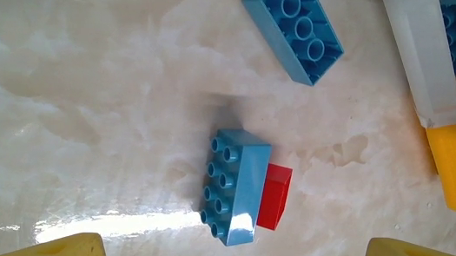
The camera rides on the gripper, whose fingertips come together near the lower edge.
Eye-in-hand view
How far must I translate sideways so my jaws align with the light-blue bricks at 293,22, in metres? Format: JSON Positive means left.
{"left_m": -0.032}
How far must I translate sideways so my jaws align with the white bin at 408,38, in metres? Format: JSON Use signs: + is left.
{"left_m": -0.113}
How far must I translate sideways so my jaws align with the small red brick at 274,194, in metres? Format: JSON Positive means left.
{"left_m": -0.023}
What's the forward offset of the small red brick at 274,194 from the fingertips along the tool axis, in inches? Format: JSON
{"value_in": 3.8}
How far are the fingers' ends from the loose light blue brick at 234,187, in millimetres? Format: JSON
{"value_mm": 99}
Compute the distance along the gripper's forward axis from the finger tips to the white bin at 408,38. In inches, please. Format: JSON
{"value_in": 6.2}
